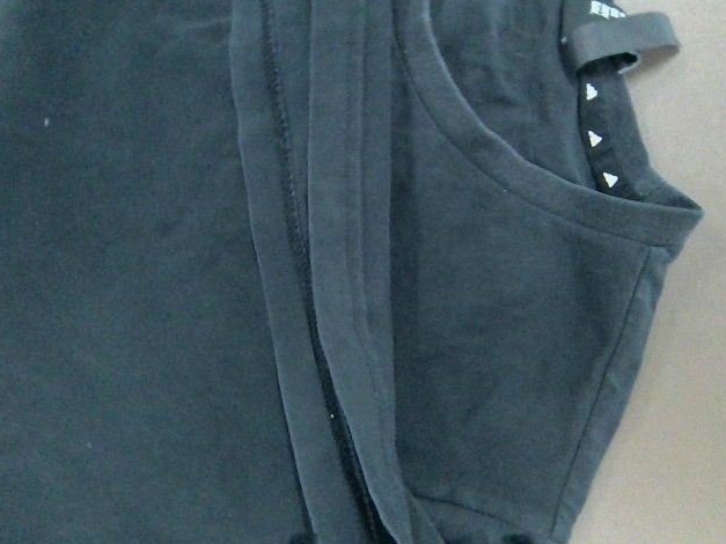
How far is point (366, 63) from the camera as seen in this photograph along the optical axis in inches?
8.96

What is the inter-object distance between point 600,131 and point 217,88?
0.16m

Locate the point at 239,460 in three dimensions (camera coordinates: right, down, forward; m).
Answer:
(-0.049, 0.075, 0.214)

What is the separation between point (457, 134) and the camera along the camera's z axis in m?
0.23

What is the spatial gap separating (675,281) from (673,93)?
0.08 meters

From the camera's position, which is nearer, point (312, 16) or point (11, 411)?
point (11, 411)

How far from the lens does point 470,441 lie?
21.9 cm

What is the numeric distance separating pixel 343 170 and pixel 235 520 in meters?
0.15

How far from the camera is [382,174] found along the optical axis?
0.22 meters

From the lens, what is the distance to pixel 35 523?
206 mm

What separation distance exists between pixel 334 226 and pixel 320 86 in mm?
61

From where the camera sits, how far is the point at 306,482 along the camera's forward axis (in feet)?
0.69

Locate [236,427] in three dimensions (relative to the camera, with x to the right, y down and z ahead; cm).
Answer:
(-5.1, 6.3, 21.5)

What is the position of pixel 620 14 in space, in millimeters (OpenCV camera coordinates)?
(109, -109, 226)

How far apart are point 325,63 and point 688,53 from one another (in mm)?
157

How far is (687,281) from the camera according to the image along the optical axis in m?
0.23

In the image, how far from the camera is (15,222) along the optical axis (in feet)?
0.70

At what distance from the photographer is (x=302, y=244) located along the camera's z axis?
0.722 feet

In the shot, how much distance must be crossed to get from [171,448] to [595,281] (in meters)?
0.18
